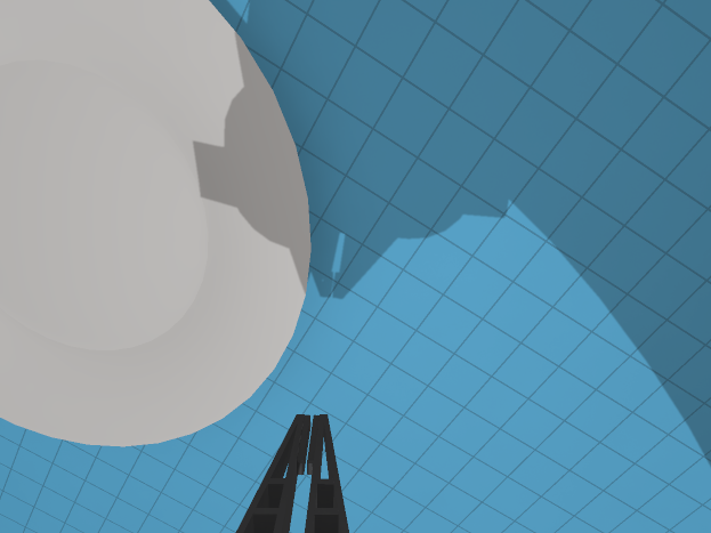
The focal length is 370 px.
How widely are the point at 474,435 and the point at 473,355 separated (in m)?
0.046

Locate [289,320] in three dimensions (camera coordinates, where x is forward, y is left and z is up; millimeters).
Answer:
(163, 29, -24)

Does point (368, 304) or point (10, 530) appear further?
point (10, 530)

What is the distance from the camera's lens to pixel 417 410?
18.9 cm

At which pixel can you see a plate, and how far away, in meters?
[135, 218], 0.169 meters

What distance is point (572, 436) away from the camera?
18.5 centimetres

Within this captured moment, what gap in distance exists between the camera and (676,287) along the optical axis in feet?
0.521

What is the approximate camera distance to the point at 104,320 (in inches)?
7.35

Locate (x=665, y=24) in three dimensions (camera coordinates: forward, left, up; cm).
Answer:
(13.3, -11.1, 8.6)

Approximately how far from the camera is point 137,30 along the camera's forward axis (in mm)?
140

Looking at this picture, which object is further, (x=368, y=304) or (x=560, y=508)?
(x=560, y=508)

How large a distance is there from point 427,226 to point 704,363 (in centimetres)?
14.1

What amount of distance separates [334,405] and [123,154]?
0.155 m

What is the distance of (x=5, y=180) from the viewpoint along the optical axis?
0.559ft

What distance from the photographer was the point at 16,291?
187 mm

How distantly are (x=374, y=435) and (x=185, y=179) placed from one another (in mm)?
157

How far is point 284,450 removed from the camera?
0.104 meters

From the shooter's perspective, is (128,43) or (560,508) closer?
(128,43)
